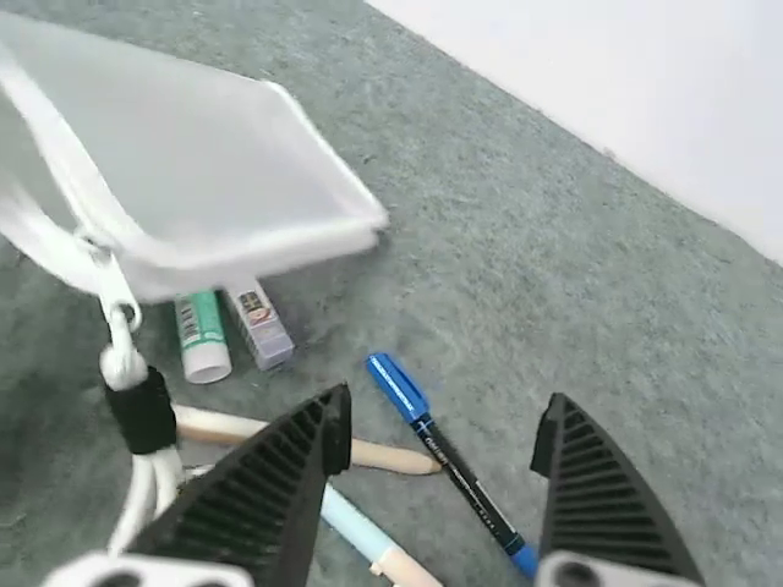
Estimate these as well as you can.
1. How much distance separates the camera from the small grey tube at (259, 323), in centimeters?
Roughly 27.1 cm from the viewpoint.
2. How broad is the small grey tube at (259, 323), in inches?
Close to 0.7 in.
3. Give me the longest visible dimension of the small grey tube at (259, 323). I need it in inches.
About 1.7 in.
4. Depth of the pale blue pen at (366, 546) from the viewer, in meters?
That's 0.237 m.
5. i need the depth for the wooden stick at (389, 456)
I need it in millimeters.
Close to 261 mm.
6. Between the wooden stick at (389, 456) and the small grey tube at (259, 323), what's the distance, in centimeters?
Best guess: 9.0 cm.
